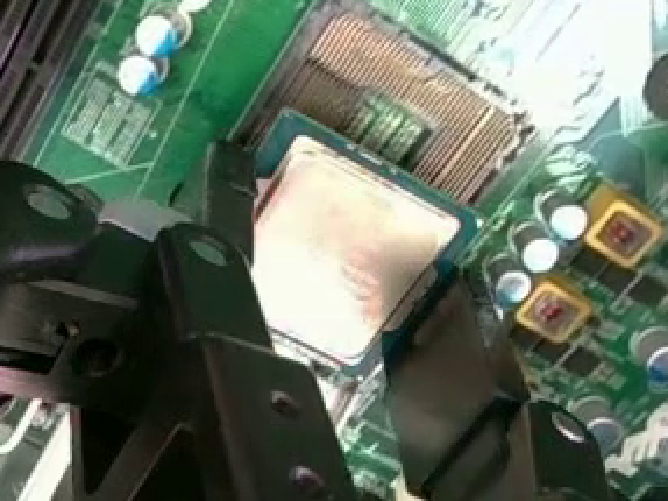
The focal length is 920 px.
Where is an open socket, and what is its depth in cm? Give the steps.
Pixel: (406, 85)
Edge pixels: (280, 54), (490, 189)
Size in the image = √((490 - 280)² + (189 - 54)²) = 250 px
Physical size ≈ 4.4 cm
Distance from the camera = focal length × physical size / size in the image = 920 × 4.4 / 250 = 16.2 cm
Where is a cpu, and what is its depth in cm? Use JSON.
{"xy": [347, 238], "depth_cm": 15.5}
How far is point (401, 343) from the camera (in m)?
0.164
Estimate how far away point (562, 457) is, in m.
0.116
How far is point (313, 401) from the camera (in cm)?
9.1
